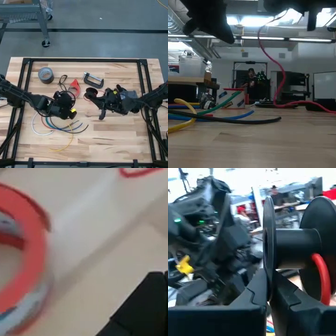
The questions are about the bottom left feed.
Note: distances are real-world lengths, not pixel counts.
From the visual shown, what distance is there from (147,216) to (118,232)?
0.029 meters

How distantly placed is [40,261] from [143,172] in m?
0.147

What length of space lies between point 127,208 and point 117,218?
14 millimetres

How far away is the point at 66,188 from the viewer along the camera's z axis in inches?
12.47

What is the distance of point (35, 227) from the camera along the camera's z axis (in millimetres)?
233

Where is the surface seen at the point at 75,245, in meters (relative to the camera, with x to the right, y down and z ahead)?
(-0.006, -0.006, 0.292)

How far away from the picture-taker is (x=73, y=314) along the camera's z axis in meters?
0.268

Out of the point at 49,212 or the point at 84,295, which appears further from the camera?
the point at 49,212

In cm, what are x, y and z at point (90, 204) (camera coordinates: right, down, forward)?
(0.6, -3.9, 30.9)

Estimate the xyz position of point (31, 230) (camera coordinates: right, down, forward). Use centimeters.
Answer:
(-3.1, -1.4, 23.3)

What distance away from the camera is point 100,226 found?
29.9 cm

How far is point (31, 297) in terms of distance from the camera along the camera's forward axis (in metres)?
0.232

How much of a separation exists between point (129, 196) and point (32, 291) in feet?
0.422

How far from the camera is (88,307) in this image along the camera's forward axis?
270 millimetres

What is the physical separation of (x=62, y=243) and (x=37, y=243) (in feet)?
0.213

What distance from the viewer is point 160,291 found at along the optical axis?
91 mm

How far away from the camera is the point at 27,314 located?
0.816ft

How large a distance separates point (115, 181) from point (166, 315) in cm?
24.9

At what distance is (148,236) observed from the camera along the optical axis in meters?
0.294
